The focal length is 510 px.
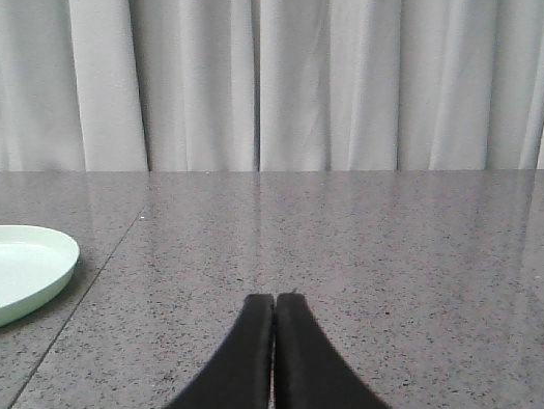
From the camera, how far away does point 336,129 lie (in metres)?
0.84

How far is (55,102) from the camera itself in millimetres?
770

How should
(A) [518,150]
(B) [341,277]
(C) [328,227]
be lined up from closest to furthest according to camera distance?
1. (B) [341,277]
2. (C) [328,227]
3. (A) [518,150]

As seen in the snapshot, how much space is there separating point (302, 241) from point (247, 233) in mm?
64

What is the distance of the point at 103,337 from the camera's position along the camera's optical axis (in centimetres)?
36.3

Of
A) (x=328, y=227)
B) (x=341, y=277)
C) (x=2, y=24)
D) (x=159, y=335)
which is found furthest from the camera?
(x=2, y=24)

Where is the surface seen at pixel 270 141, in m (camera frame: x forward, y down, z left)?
(0.822, -0.101, 0.001)

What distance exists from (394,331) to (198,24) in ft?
1.82

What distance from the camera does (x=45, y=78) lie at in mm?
757

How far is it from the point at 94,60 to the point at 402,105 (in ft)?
1.59

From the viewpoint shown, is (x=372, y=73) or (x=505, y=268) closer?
(x=505, y=268)

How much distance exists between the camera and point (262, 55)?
0.79 metres

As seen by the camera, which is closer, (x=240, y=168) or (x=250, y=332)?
(x=250, y=332)

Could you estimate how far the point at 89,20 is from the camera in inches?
28.63

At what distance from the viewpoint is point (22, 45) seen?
0.74m

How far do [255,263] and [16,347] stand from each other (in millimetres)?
207

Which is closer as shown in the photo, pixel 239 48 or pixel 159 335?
pixel 159 335

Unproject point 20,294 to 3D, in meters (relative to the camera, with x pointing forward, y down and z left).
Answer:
(0.415, 0.072, 0.202)

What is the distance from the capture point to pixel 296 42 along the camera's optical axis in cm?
78.7

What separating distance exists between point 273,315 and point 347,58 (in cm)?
76.0

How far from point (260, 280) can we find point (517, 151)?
0.58m

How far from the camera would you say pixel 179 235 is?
0.55 meters

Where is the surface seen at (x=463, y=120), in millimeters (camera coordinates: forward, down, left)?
(818, -134, -308)
